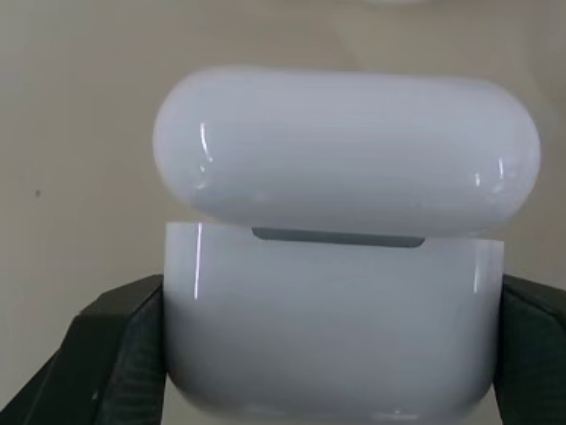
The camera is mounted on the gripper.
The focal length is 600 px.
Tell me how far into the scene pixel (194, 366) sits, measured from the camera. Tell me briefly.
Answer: The camera's distance to pixel (194, 366) comes out to 3.3 in.
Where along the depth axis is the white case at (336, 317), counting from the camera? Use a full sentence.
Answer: In camera coordinates, the white case at (336, 317) has a depth of 3.3 in.
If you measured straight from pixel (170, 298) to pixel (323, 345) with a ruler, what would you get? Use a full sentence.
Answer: The vector from pixel (170, 298) to pixel (323, 345) has a length of 0.9 in.
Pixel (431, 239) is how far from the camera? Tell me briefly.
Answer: From the lens, pixel (431, 239) is about 3.3 in away.
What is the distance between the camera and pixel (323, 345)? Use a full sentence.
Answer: From the viewpoint of this photo, pixel (323, 345) is 3.3 in away.
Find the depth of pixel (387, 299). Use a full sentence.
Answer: In this image, the depth of pixel (387, 299) is roughly 3.3 in.
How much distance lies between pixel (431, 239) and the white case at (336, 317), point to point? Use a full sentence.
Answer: The Euclidean distance from pixel (431, 239) to the white case at (336, 317) measures 0.7 in.
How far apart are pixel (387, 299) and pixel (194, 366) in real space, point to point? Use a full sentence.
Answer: The actual distance between pixel (387, 299) and pixel (194, 366) is close to 1.1 in.
